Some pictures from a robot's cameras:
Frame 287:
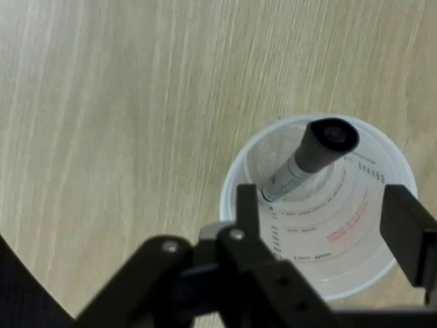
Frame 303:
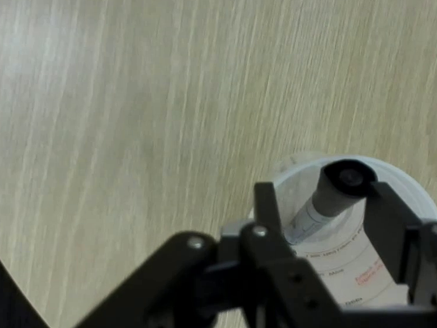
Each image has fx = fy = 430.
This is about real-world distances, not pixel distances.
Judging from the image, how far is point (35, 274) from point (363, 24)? 11.2 inches.
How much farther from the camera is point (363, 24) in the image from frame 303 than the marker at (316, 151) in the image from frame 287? 3.4 inches.
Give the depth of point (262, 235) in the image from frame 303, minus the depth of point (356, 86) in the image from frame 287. -6.6 inches.
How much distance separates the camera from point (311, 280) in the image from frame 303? 3.7 inches.
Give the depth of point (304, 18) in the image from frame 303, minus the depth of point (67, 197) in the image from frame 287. -1.7 inches.
